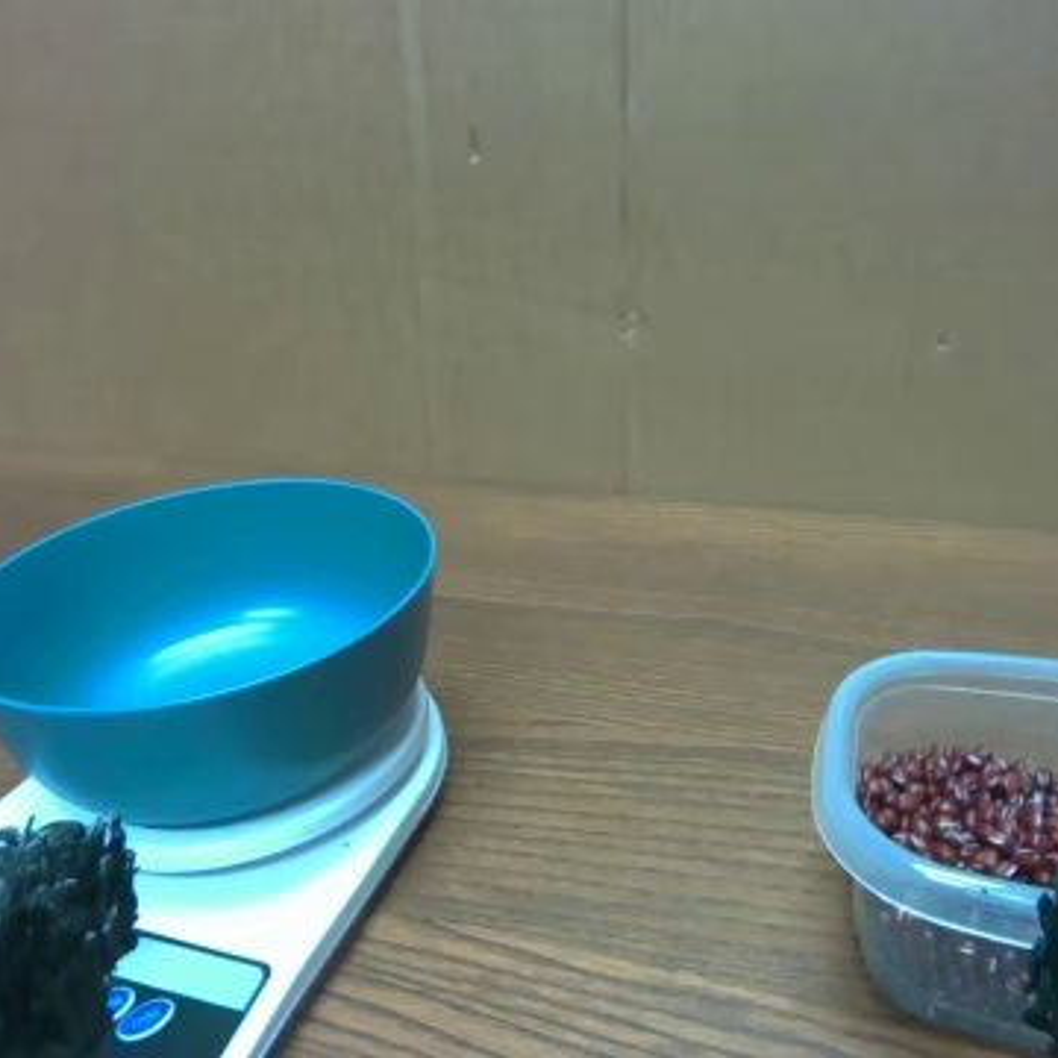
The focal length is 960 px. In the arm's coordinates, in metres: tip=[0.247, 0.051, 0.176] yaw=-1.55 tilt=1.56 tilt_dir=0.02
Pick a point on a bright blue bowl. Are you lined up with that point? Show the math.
Bright blue bowl: pixel (186, 648)
Going straight down, the gripper lands: below the image
Error right in the image: about -0.181 m
Error up in the image: about 0.267 m
Image right, in the arm's axes = (cos(yaw), sin(yaw)) = (cos(-1.55), sin(-1.55)) = (0.021, -1.000)
Image up, in the arm's axes = (-sin(yaw), cos(yaw)) = (1.000, 0.021)
Move = error right * image right + error up * image up = -0.181 * (0.021, -1.000) + 0.267 * (1.000, 0.021) = (0.263, 0.187) m
New position = tip + move = (0.247, 0.051) + (0.263, 0.187) = (0.510, 0.238) m
Length of the move = sqrt(0.263^2 + 0.187^2) = 0.323 m
Lined up (within 0.02 m)? 0.323 >= 0.02, so no
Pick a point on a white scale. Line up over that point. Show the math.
White scale: pixel (260, 886)
Going straight down, the gripper lands: below the image
Error right in the image: about -0.117 m
Error up in the image: about 0.157 m
Image right, in the arm's axes = (cos(yaw), sin(yaw)) = (cos(-1.55), sin(-1.55)) = (0.021, -1.000)
Image up, in the arm's axes = (-sin(yaw), cos(yaw)) = (1.000, 0.021)
Move = error right * image right + error up * image up = -0.117 * (0.021, -1.000) + 0.157 * (1.000, 0.021) = (0.155, 0.120) m
New position = tip + move = (0.247, 0.051) + (0.155, 0.120) = (0.402, 0.171) m
Length of the move = sqrt(0.155^2 + 0.120^2) = 0.196 m
Lined up before moving (within 0.02 m)? 0.196 >= 0.02, so no
